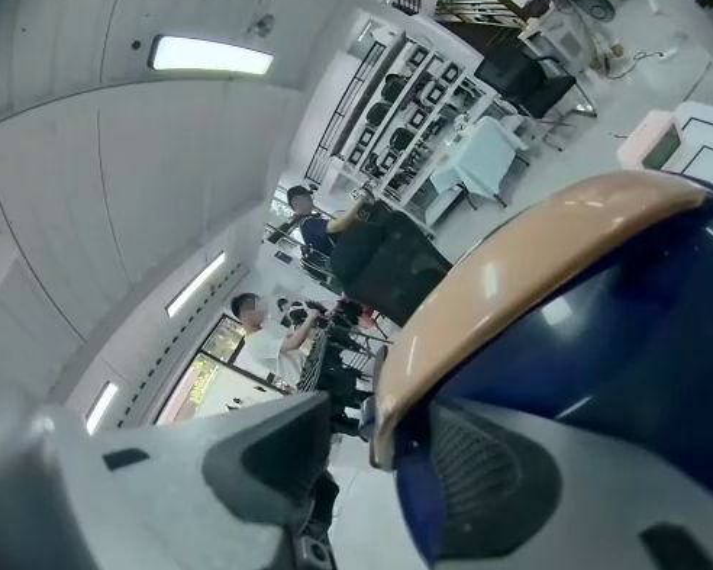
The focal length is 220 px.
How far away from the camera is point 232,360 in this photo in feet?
12.969

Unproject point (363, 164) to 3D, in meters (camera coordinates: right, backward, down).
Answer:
(0.067, -2.839, -1.675)

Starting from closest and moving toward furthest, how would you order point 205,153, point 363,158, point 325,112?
1. point 205,153
2. point 363,158
3. point 325,112

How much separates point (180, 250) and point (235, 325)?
2.377 meters

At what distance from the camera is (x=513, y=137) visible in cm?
146.4

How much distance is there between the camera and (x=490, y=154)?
61.42 inches

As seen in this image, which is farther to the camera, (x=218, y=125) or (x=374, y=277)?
(x=218, y=125)

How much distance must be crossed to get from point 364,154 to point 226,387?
14.888 feet

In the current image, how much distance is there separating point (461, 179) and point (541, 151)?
95.9cm

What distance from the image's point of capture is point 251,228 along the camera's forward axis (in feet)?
13.928

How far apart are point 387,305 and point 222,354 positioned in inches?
163.90

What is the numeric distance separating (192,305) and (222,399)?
178.4 cm

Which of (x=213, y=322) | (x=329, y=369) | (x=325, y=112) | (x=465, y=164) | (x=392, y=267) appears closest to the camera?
(x=392, y=267)

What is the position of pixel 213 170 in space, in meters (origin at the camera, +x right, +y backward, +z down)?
(-1.704, -2.220, -1.349)

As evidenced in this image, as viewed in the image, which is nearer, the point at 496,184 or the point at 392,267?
the point at 392,267

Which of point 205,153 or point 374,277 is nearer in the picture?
point 374,277

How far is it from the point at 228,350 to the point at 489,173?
4.995 metres

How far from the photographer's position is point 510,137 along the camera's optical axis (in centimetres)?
147.4

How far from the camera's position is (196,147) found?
1738 millimetres

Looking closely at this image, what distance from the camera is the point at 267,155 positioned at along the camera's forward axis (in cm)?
316.6

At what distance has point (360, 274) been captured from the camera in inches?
42.12

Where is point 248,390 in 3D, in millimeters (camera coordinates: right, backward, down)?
(-2104, -3780, 2005)

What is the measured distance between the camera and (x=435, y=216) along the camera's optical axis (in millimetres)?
2923
